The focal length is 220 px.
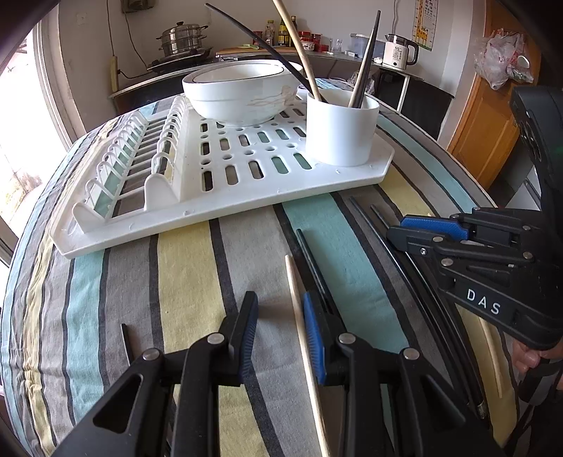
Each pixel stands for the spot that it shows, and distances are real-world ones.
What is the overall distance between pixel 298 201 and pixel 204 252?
3.35 inches

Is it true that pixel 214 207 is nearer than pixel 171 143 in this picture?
Yes

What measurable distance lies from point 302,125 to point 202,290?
22.9 centimetres

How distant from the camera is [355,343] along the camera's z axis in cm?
7.3

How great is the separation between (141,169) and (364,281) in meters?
0.251

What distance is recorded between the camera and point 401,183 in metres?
0.199

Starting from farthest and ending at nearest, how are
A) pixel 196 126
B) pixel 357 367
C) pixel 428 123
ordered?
pixel 428 123
pixel 196 126
pixel 357 367

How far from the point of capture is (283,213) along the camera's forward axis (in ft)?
0.552

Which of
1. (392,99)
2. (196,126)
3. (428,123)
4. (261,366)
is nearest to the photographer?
(261,366)

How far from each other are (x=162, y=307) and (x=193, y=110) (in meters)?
0.322

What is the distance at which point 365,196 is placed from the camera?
0.600ft

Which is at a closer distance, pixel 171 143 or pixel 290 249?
pixel 290 249

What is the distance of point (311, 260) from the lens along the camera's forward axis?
0.471ft

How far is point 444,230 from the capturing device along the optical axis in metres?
0.124

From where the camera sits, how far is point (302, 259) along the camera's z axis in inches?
5.73

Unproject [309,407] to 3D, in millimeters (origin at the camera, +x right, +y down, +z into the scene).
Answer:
(17, 91, 92)

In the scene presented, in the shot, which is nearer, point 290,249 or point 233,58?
point 290,249

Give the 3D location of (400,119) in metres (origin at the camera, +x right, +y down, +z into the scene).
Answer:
(0.233, -0.233, 0.314)

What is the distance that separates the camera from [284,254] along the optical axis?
14.8cm

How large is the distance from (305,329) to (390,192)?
6.08 inches

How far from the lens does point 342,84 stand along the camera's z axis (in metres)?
0.430

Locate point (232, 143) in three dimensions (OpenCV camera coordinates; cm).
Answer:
(-5.2, -11.1, 22.3)

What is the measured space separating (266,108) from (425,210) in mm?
202
